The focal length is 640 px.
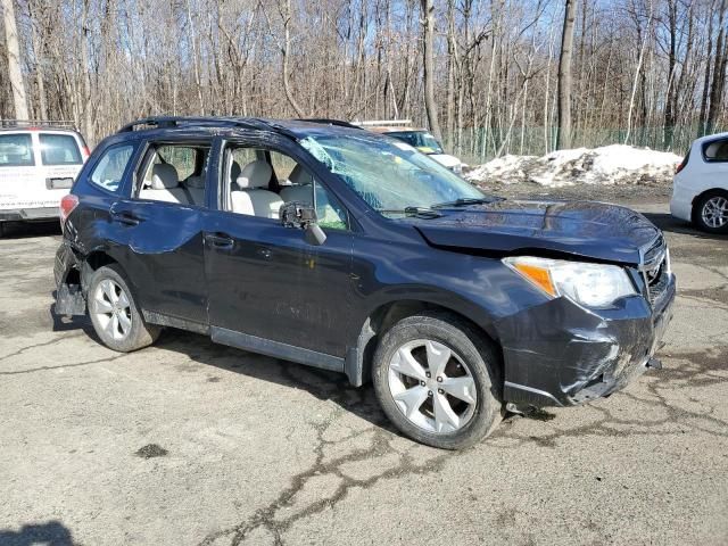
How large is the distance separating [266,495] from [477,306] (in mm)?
1398

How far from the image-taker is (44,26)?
2480 centimetres

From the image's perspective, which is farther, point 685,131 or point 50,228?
point 685,131

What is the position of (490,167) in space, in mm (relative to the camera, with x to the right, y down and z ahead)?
(4442, -3685, 22297)

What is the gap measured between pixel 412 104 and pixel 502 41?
23.3ft

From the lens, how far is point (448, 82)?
3828 centimetres

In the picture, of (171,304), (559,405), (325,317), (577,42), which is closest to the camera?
(559,405)

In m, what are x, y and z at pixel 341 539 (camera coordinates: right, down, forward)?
(-0.10, 1.16, 2.78)

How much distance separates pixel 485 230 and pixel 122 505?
88.7 inches

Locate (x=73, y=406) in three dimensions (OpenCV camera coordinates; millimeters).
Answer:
(-1924, 885, 4215)

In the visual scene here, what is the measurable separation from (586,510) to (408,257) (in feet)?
4.91

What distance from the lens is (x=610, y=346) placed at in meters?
3.07

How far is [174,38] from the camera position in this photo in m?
34.6

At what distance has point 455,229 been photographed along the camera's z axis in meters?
3.36

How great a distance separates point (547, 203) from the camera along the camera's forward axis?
4273 mm

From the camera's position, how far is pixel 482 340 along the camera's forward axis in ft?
10.8

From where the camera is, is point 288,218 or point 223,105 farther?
point 223,105

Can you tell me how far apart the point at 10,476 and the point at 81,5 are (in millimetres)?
26708

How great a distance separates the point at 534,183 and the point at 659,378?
1593cm

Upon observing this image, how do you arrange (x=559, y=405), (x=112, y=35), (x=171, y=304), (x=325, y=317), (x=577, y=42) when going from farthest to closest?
1. (x=577, y=42)
2. (x=112, y=35)
3. (x=171, y=304)
4. (x=325, y=317)
5. (x=559, y=405)

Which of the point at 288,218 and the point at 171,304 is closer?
the point at 288,218

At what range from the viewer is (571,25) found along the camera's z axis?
21938mm

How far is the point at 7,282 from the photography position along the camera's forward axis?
7.98m
